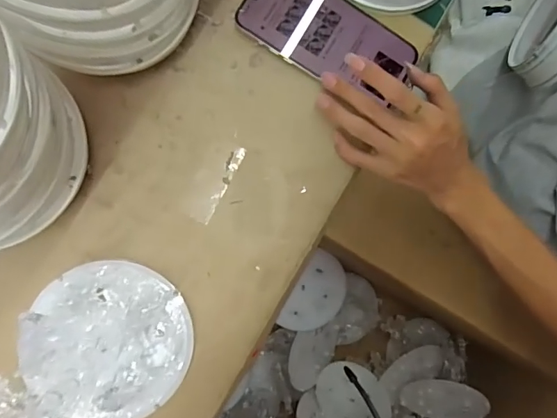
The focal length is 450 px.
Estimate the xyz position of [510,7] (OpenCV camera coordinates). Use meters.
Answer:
(0.303, -0.264, 0.553)

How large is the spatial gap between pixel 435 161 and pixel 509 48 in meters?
0.271

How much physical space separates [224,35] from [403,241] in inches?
13.32

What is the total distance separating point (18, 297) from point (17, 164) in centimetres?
16.7

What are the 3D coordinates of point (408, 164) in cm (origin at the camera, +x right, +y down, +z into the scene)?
(11.1, -3.8, 37.2)

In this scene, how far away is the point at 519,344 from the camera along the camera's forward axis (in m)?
0.563

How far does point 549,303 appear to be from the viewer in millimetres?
381

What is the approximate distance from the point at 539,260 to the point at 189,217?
0.311m

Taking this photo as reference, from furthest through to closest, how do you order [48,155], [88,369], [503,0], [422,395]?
[422,395]
[503,0]
[88,369]
[48,155]

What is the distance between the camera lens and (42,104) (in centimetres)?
27.6

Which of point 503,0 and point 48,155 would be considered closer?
point 48,155

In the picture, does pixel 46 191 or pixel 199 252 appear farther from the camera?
pixel 199 252

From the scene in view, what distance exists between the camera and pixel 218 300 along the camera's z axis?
0.393m

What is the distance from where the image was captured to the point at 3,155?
0.256m

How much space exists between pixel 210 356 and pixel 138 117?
0.696 feet

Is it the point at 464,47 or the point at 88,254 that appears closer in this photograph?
the point at 88,254

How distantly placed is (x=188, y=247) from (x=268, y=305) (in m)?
0.086

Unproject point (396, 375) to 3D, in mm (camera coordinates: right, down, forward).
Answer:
(186, 263, 699)

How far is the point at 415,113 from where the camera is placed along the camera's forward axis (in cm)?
34.8

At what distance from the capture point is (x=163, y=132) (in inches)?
15.42

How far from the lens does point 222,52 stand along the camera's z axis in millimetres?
394

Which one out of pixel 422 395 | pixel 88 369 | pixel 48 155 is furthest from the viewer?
pixel 422 395

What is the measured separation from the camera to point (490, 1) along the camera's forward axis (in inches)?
22.01
